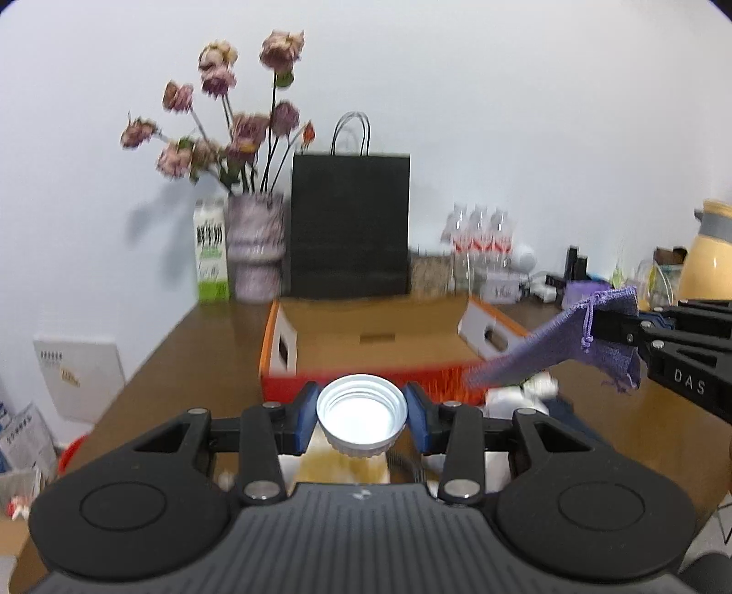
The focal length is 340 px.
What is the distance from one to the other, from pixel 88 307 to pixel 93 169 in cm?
41.5

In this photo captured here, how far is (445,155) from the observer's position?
0.798 m

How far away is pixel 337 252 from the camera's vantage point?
73.4 centimetres

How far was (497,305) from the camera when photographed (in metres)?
0.762

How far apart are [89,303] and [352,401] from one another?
106.4 cm

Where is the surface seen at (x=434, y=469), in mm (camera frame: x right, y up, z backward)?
(63, -146, -274)

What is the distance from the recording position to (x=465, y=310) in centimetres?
58.1

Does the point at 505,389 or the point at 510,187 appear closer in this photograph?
the point at 505,389

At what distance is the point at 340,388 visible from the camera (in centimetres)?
12.8

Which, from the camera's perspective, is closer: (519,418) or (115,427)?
(519,418)

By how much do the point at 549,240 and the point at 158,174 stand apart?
1.109 m

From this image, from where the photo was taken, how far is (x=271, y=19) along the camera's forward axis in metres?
0.628

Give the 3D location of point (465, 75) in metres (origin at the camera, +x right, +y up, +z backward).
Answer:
(0.273, 0.612, -0.728)

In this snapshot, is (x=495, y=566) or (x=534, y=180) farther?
(x=534, y=180)

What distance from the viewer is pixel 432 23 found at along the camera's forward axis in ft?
2.194

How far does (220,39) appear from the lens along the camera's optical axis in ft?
2.057

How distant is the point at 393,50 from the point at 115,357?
118.8 cm

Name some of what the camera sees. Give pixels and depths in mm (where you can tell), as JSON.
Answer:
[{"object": "pouch", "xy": [563, 347]}, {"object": "black paper bag", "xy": [350, 226], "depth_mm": 722}, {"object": "open orange cardboard box", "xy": [366, 338], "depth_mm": 563}, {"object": "white screw cap", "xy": [362, 411], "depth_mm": 125}, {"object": "milk carton", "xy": [211, 251], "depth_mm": 711}]
